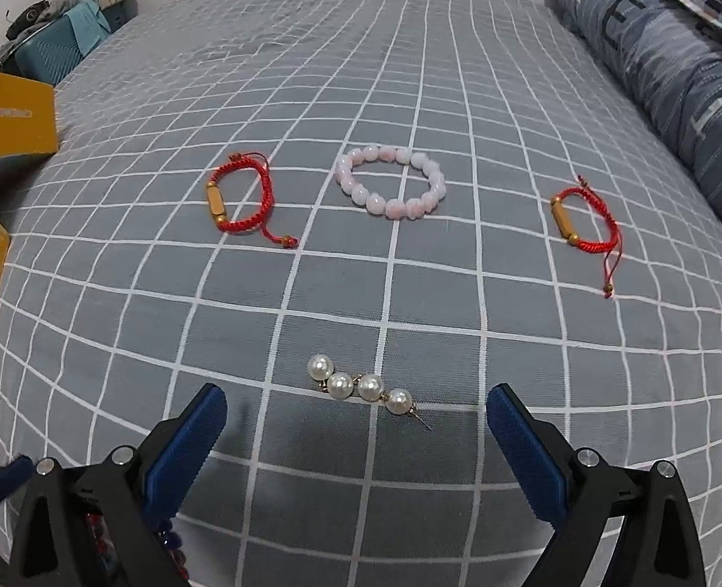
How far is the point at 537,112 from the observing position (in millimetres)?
290

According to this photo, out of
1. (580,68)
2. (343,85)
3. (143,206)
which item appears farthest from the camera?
(580,68)

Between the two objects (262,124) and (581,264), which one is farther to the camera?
(262,124)

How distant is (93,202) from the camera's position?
8.20 inches

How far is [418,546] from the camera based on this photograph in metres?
0.107

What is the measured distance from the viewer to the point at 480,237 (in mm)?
184

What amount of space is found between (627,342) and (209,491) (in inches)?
9.59

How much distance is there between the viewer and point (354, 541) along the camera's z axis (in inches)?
4.27

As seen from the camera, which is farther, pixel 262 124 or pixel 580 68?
pixel 580 68

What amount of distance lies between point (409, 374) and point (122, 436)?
0.504ft

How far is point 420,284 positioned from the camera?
0.167 meters

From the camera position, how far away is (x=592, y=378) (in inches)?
5.53

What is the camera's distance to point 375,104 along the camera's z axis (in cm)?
27.1

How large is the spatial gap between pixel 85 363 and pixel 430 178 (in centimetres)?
25.1

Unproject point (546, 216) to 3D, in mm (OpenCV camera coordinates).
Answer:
(130, -54, 196)

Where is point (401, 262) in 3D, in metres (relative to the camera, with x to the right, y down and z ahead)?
(0.022, -0.017, 0.174)

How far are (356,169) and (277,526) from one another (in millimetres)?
216

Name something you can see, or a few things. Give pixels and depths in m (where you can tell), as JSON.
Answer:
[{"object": "pink bead bracelet", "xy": [378, 204]}, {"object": "rolled blue quilt", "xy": [667, 62]}, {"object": "pearl pin", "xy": [359, 385], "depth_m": 0.139}, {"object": "red cord bracelet", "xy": [218, 204]}]
